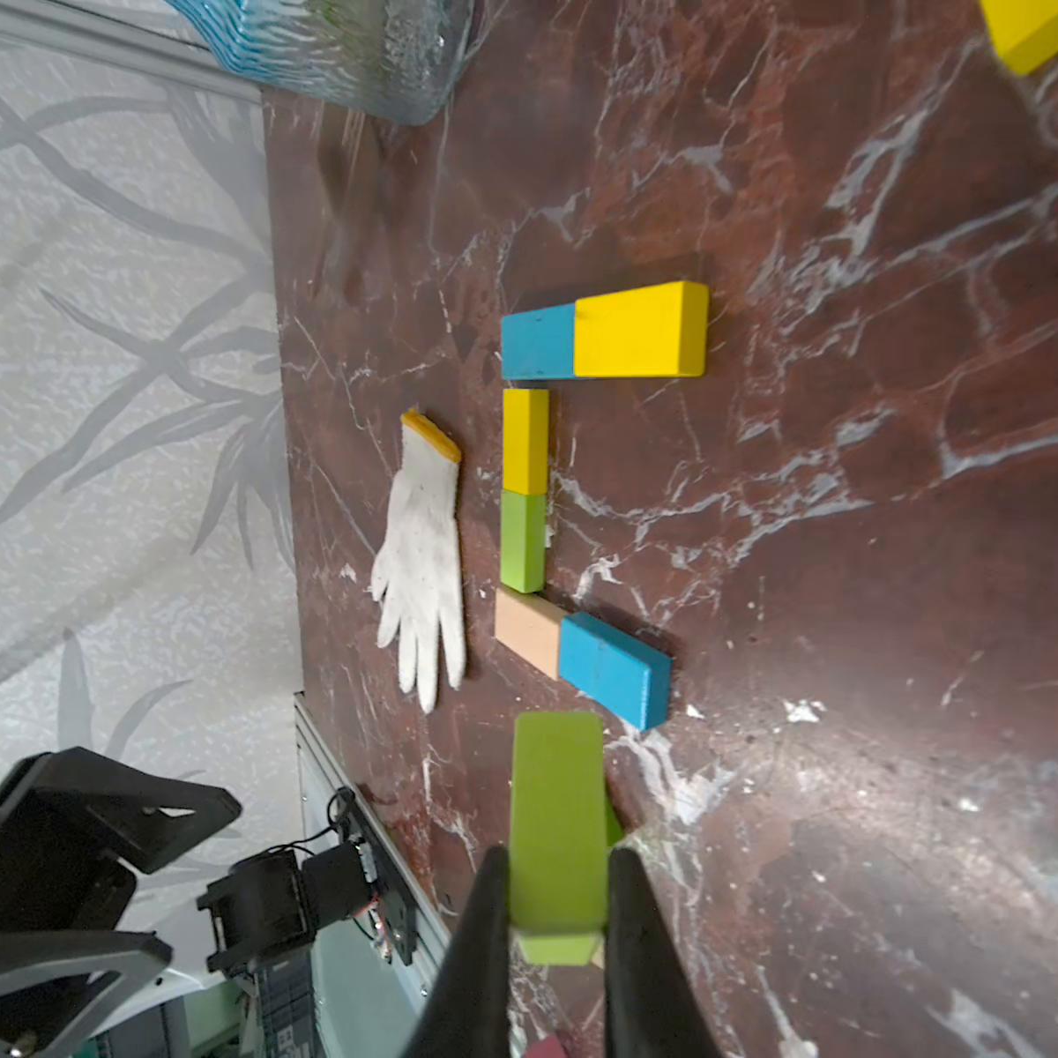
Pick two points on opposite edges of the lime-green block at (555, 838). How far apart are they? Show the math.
Physical span ≈ 1.5 cm
Opposite edges: (510, 838), (607, 838)
Apparent span = 607 − 510 = 97 px
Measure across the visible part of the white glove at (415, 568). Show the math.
Physical span ≈ 20.9 cm
Opposite edges: (412, 411), (419, 699)
Apparent span = √((419 − 412)² + (699 − 411)²) = 288 px
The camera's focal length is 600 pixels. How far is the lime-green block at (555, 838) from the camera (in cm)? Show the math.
Depth = focal length × physical span ÷ apparent span = 600 × 1.5 ÷ 97 = 9.3 cm
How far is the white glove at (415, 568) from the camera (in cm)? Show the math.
Depth = focal length × physical span ÷ apparent span = 600 × 20.9 ÷ 288 = 43.5 cm
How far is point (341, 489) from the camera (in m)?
0.59
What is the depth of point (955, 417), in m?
0.16
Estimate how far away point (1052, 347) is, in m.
0.14
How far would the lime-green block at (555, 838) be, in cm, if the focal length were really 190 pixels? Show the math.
Depth = focal length × physical span ÷ apparent span = 190 × 1.5 ÷ 97 = 2.9 cm
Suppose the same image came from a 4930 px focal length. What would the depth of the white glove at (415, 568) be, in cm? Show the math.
Depth = focal length × physical span ÷ apparent span = 4930 × 20.9 ÷ 288 = 357.8 cm
